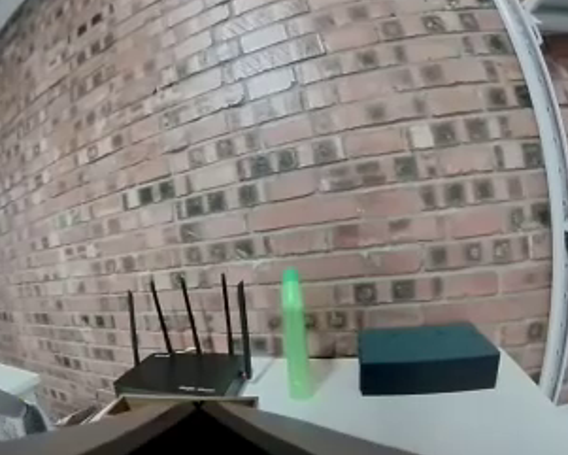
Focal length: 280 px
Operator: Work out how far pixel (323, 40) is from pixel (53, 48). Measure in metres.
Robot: 0.943
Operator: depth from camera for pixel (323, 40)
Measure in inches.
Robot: 23.5
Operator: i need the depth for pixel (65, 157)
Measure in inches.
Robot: 29.5
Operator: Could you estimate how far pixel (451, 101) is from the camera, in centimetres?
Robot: 55.1
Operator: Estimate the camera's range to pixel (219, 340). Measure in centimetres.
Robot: 66.5
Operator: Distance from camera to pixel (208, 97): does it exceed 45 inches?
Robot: no
